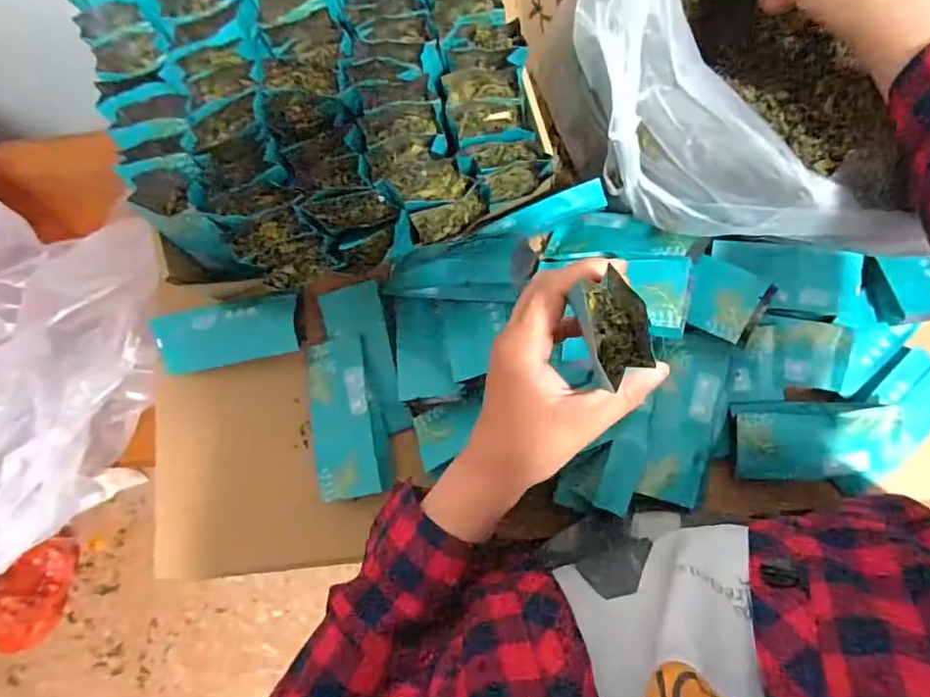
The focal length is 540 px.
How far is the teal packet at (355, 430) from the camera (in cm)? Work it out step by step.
Edge pixels: (334, 338), (358, 499)
True span ≈ 13.7 cm
Span in pixels = √((358 - 334)² + (499 - 338)²) = 163 px
Distance = focal length × true span / span in pixels = 540 × 13.7 / 163 = 45.4 cm
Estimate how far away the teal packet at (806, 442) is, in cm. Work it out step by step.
Edge pixels: (736, 441), (900, 441)
True span ≈ 13.0 cm
Span in pixels = 900 - 736 = 164 px
Distance = focal length × true span / span in pixels = 540 × 13.0 / 164 = 42.8 cm
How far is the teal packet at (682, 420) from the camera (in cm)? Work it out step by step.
Edge pixels: (702, 335), (672, 505)
True span ≈ 13.6 cm
Span in pixels = √((702 - 672)² + (505 - 335)²) = 173 px
Distance = focal length × true span / span in pixels = 540 × 13.6 / 173 = 42.5 cm
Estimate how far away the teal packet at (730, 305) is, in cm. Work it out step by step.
Edge pixels: (691, 273), (769, 304)
True span ≈ 6.5 cm
Span in pixels = √((769 - 691)² + (304 - 273)²) = 84 px
Distance = focal length × true span / span in pixels = 540 × 6.5 / 84 = 41.8 cm
